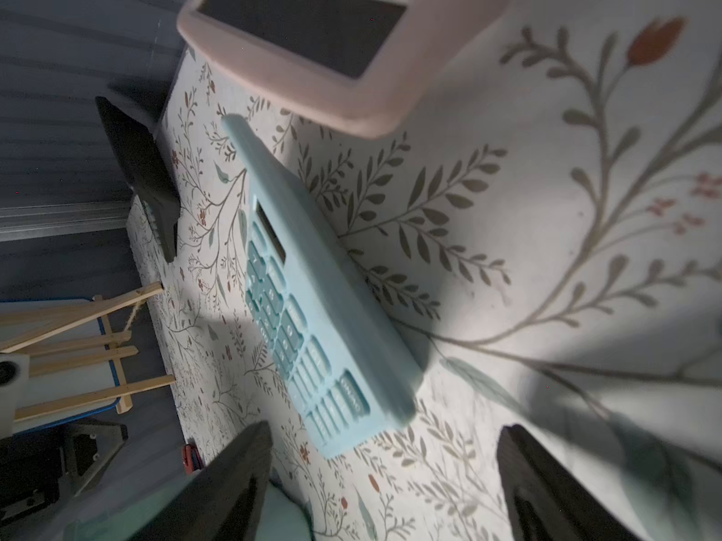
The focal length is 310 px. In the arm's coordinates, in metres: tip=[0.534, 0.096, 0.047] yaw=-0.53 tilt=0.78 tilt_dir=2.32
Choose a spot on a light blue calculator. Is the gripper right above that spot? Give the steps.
Light blue calculator: pixel (304, 320)
Where the gripper would land: (450, 388)
Offset right in the picture ≈ -0.057 m
Offset up in the picture ≈ 0.018 m
Picture right, in the arm's axes = (cos(yaw), sin(yaw)) = (cos(-0.53), sin(-0.53)) = (0.863, -0.506)
Picture up, in the arm's axes = (-sin(yaw), cos(yaw)) = (0.506, 0.863)
Move = offset right * picture right + offset up * picture up = -0.057 * (0.863, -0.506) + 0.018 * (0.506, 0.863) = (-0.040, 0.044) m
Goal = tip + move = (0.534, 0.096) + (-0.040, 0.044) = (0.494, 0.140) m
Distance to move = sqrt((-0.040)^2 + 0.044^2) = 0.059 m
Lined up (within 0.02 m)? 0.059 >= 0.02, so no
